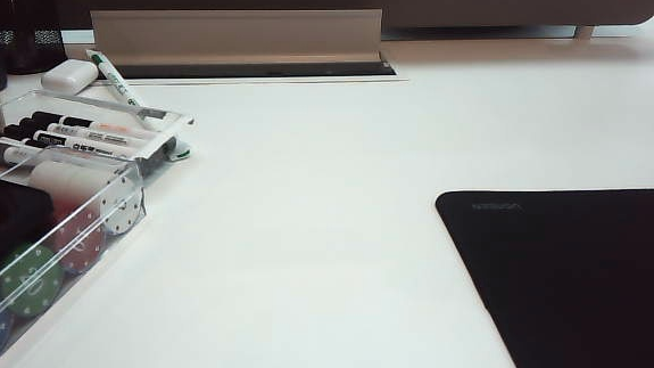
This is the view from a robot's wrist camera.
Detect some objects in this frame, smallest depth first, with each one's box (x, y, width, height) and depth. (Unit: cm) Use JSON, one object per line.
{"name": "poker chip", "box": [51, 208, 55, 65], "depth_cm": 31.6}
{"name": "poker chip", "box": [101, 190, 42, 46], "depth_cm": 34.1}
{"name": "white marker pen", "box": [32, 130, 102, 28], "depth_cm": 41.5}
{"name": "white marker pen", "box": [45, 123, 102, 26], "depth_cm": 44.6}
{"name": "white marker pen", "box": [32, 112, 127, 28], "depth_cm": 46.1}
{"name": "white marker pen", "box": [86, 50, 58, 57], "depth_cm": 55.3}

